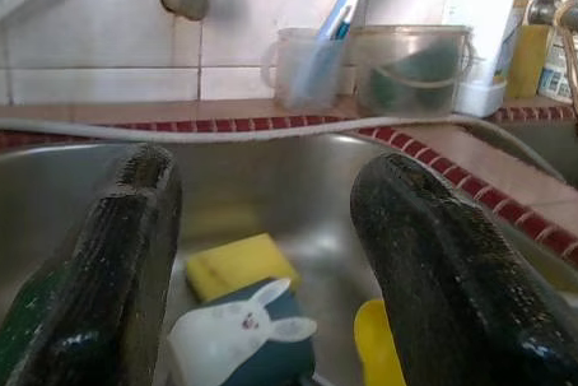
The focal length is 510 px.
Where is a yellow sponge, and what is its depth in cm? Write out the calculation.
Position in the image: (234, 266)
Endpoints: (186, 275), (288, 260)
Apparent span = √((288 − 186)² + (275 − 260)²) = 103 px
Actual span ≈ 9.9 cm
Depth = focal length × actual span / apparent span = 510 × 9.9 / 103 = 49.0 cm
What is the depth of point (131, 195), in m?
0.08
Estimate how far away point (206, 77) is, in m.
0.55
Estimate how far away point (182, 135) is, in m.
0.46
